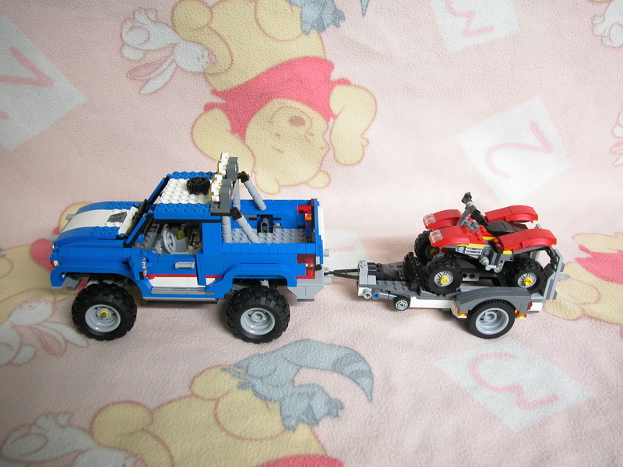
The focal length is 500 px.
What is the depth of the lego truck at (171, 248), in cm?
48.0
